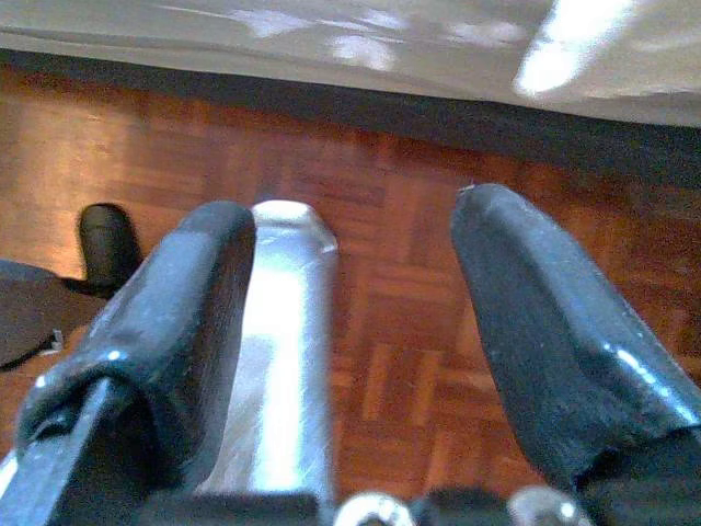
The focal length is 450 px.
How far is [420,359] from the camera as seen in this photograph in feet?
2.396

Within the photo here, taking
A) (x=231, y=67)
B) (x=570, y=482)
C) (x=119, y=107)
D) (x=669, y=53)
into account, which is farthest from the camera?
(x=119, y=107)

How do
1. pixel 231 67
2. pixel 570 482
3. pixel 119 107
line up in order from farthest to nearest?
pixel 119 107
pixel 231 67
pixel 570 482

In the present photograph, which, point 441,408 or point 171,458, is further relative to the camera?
point 441,408

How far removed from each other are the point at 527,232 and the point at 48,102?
2.343 ft

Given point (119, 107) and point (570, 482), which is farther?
point (119, 107)

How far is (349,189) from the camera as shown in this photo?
663mm

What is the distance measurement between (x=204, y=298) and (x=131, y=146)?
25.29 inches

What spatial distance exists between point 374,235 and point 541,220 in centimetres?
61.1

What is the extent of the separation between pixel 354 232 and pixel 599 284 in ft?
2.028

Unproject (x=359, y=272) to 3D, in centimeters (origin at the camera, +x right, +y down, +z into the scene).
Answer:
(1.5, 2.4, 69.4)

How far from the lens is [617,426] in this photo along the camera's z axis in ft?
0.178

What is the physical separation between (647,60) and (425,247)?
1.636 feet

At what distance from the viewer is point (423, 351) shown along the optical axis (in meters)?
0.730

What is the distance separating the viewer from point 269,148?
2.072 ft

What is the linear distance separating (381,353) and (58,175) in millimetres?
554

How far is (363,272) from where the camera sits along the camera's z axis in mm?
695

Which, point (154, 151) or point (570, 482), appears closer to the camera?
point (570, 482)

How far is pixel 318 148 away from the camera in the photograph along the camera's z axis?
0.643m

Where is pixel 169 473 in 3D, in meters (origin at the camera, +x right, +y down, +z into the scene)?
(-0.026, 0.031, 0.062)

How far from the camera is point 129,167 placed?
61.6cm

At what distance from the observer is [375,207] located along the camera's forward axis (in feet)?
2.219

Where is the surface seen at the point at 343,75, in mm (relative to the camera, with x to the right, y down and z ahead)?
(-6, -148, 349)
